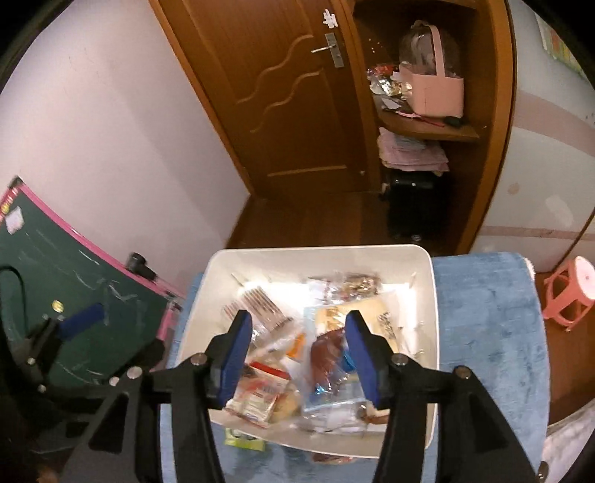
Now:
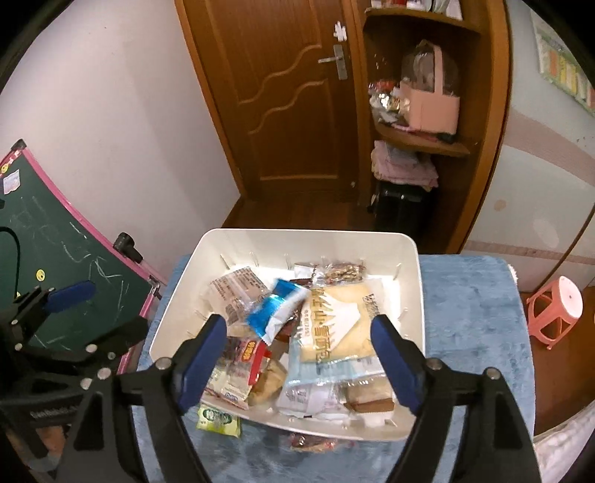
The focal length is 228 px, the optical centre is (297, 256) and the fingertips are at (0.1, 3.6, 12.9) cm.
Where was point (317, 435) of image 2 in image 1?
[335, 455]
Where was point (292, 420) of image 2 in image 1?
[313, 435]
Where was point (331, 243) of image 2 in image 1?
[344, 257]
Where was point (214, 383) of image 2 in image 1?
[236, 405]
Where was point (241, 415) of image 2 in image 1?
[261, 434]
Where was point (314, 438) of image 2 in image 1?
[332, 456]
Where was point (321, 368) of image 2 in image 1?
[338, 389]
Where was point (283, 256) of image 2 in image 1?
[295, 272]
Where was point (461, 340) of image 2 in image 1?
[478, 347]
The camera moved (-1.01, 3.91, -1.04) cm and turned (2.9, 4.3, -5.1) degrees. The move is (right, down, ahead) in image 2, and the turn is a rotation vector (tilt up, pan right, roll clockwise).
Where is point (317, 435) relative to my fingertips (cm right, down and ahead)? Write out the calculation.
Same point in image 1: (335, 455)
Lens distortion: too large to triangulate
Depth by eye ≈ 17.8 cm
Right of the camera ≈ 2.0 cm
Down from the camera ≈ 18.4 cm
Offset = (right, down, depth) − fingertips = (2.0, 18.4, 17.8) − (0.1, 3.6, 12.9) = (1.9, 14.8, 4.9) cm
Between the fingers? no
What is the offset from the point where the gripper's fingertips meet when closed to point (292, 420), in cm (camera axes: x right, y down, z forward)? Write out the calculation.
Same point in image 1: (313, 435)
Lens distortion: too large to triangulate
Depth by eye ≈ 20.8 cm
Right of the camera ≈ -0.6 cm
Down from the camera ≈ 18.6 cm
Offset = (right, down, depth) − fingertips = (-0.6, 18.6, 20.8) − (0.1, 3.6, 12.9) = (-0.7, 15.0, 7.9) cm
Between the fingers? no
